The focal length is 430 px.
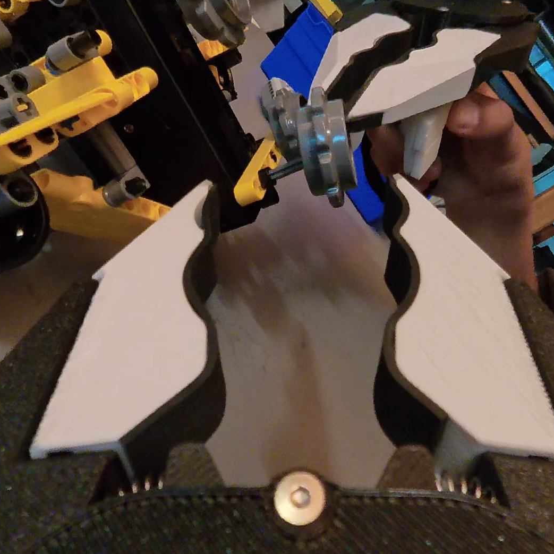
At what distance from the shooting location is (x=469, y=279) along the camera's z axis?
9.0 centimetres

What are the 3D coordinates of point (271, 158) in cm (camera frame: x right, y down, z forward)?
(-0.2, -5.1, 17.5)

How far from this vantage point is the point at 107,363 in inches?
3.07

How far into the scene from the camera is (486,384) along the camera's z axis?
0.231 ft

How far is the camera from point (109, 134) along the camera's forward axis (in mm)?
126

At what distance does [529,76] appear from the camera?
4.664 ft

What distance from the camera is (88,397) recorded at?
73mm

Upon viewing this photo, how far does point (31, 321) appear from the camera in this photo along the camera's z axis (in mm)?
147

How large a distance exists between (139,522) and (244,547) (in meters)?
0.013

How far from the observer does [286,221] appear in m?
0.351

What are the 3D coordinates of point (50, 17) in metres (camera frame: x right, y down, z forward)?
(-0.077, -0.090, 0.142)

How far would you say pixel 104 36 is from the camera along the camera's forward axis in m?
0.135

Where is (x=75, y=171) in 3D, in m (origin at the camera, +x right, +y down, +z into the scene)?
(-0.089, -0.048, 0.193)
